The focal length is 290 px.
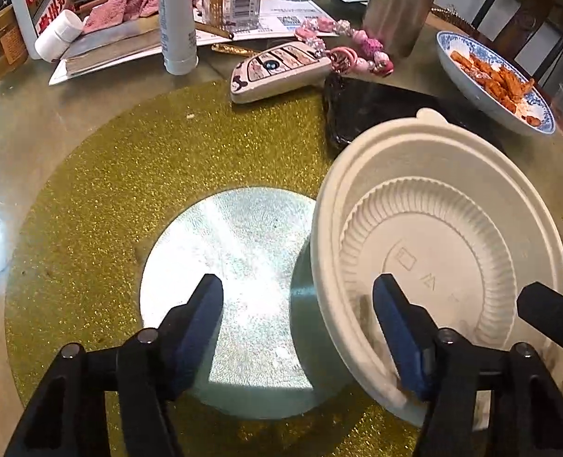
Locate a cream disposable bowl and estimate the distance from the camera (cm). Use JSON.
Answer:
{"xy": [442, 235], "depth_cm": 15.3}

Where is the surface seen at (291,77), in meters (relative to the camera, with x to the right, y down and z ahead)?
(0.006, -0.105, 0.181)

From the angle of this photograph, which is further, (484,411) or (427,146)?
(427,146)

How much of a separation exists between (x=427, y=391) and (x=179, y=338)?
0.073 m

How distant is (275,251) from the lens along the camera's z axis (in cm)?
14.2

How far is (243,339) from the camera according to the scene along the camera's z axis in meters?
0.124

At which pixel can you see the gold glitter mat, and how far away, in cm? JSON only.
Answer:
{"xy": [93, 189], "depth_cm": 15.0}

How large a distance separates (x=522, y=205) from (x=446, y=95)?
165mm

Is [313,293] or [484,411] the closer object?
[484,411]

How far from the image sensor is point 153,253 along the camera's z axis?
13.7 centimetres

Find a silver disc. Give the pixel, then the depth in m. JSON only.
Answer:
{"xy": [228, 272], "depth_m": 0.136}

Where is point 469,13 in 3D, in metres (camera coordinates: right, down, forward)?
(0.849, -0.961, 0.802)

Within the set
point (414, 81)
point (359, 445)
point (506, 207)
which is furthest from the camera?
point (414, 81)

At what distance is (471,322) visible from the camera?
129 mm

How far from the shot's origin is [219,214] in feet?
0.487

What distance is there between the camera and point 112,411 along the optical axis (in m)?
0.103

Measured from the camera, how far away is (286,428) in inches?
4.35

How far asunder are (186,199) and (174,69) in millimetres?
121

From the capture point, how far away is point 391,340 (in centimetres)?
9.1

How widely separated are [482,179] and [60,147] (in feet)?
1.022
